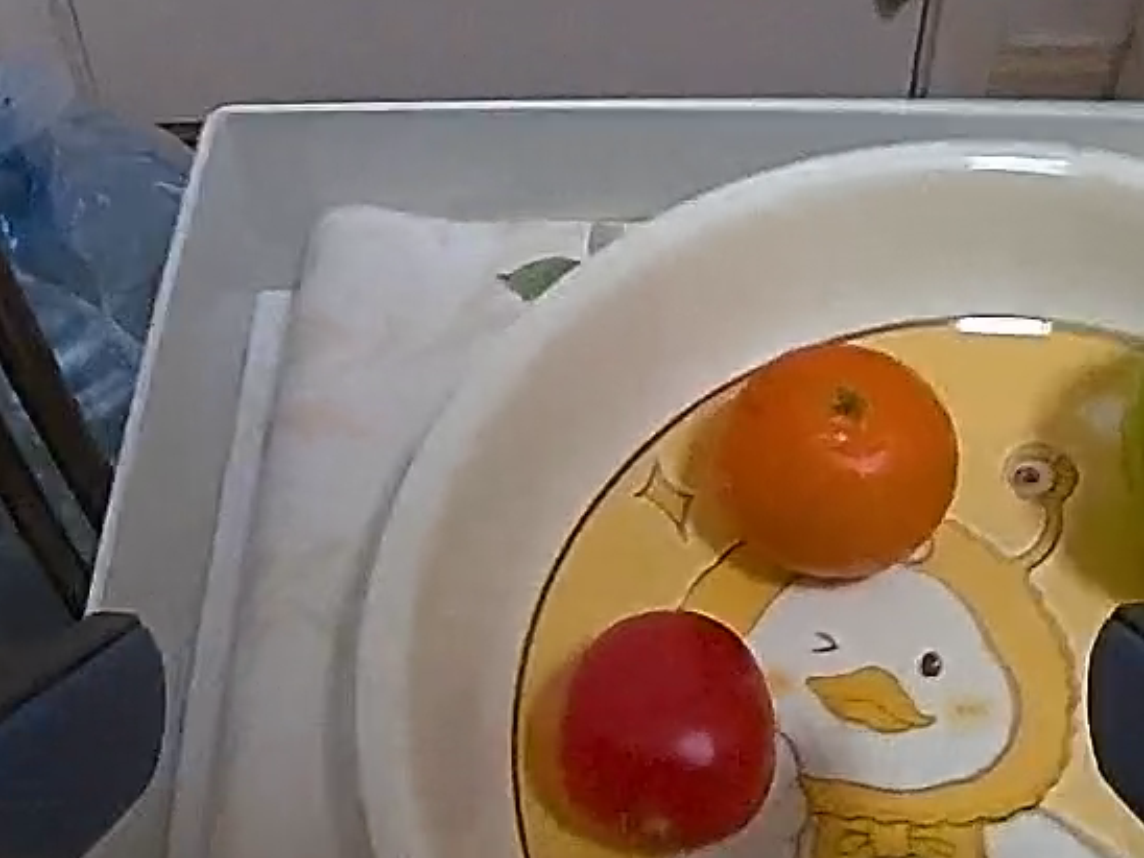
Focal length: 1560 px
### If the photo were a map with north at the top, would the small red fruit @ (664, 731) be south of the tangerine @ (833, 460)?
yes

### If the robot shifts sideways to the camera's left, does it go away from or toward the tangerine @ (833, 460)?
away from

